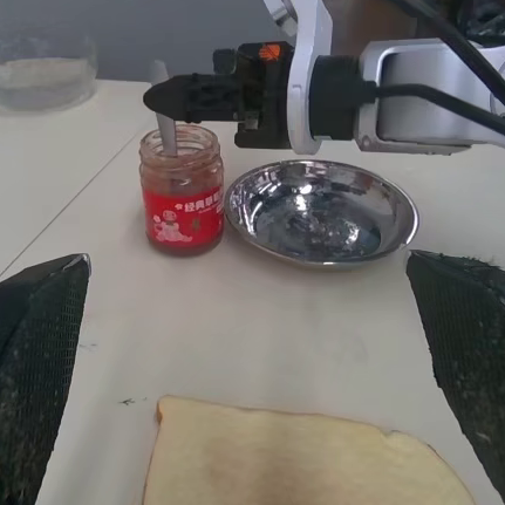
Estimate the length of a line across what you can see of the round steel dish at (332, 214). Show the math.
Real size ≈ 13.6 cm
Opposite edges: (226, 214), (417, 214)
Apparent size = 417 - 226 = 191 px
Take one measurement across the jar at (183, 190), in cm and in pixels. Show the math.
Real size ≈ 5.3 cm
Opposite edges: (143, 190), (222, 190)
Apparent size = 222 - 143 = 79 px
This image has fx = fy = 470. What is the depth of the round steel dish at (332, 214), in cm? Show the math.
Distance = focal length · real size / apparent size = 470 · 13.6 / 191 = 33.5 cm
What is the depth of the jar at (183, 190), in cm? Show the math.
Distance = focal length · real size / apparent size = 470 · 5.3 / 79 = 31.5 cm
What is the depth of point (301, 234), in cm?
34.7
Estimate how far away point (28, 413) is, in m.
0.068
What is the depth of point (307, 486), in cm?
18.9
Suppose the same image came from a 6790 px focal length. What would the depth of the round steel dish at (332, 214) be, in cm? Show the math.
Distance = focal length · real size / apparent size = 6790 · 13.6 / 191 = 483.5 cm
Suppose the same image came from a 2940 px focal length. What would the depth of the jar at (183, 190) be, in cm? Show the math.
Distance = focal length · real size / apparent size = 2940 · 5.3 / 79 = 197.2 cm
